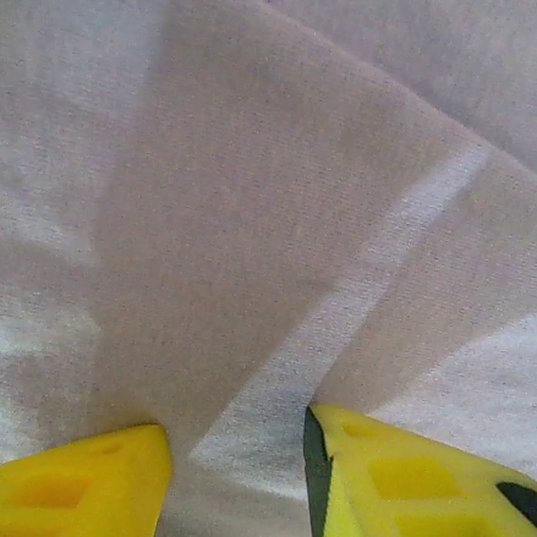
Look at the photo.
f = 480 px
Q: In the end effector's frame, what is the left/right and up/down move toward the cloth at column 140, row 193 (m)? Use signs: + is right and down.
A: [-0.014, -0.048]
